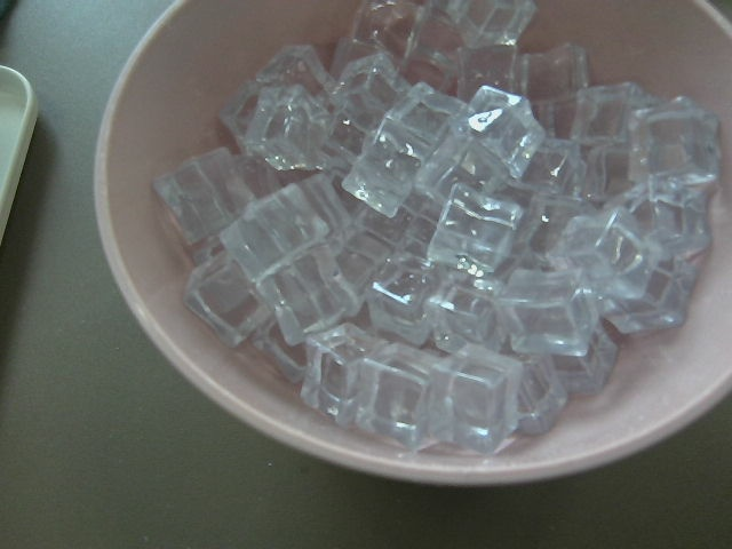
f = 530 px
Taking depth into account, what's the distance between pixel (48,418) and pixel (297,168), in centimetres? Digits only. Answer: 14.7
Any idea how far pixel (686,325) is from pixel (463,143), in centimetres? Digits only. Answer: 9.4
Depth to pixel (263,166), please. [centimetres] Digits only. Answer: 19.8
